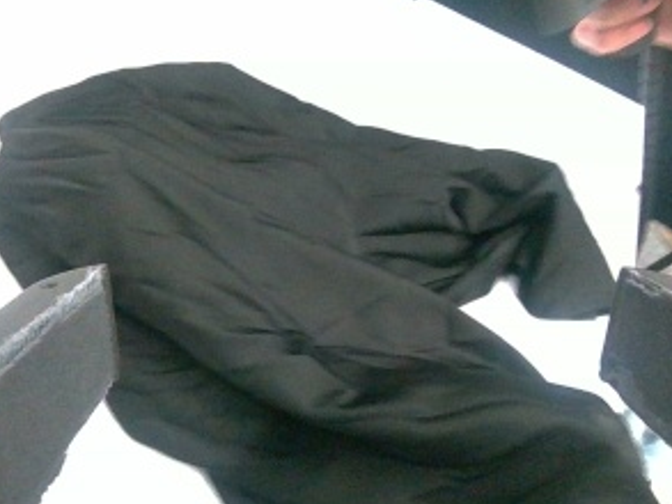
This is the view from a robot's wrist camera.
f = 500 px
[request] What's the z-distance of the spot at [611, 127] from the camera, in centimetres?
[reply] 44.3 centimetres
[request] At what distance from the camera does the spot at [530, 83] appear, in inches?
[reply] 17.6 inches
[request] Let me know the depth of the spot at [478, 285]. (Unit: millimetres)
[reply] 261 millimetres
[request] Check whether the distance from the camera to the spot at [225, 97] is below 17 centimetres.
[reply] No
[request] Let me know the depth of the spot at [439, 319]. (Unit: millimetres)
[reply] 219 millimetres
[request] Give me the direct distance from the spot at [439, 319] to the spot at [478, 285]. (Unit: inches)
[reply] 2.1 inches
